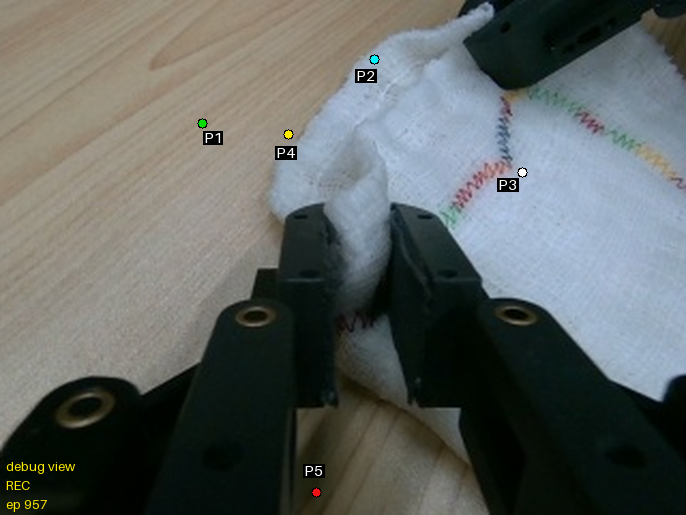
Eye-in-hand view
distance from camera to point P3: 0.119 m
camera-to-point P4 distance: 0.129 m
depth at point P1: 0.126 m
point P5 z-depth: 0.091 m
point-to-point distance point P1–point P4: 0.024 m
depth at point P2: 0.122 m
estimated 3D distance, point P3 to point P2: 0.048 m
